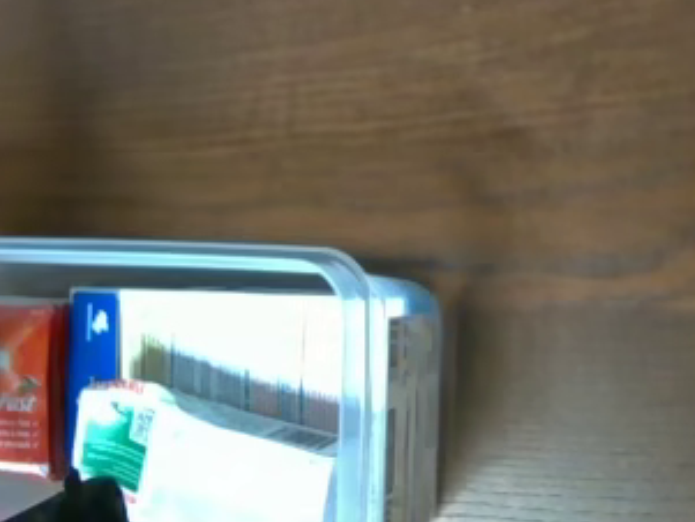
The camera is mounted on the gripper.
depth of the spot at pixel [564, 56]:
304mm
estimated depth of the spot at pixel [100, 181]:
419mm
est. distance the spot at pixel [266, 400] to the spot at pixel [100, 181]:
164mm
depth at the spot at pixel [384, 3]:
346mm
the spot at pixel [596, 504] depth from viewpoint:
289mm
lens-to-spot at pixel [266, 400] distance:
327mm
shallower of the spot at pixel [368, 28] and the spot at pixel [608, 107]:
the spot at pixel [608, 107]
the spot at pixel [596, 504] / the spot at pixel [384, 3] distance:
238mm
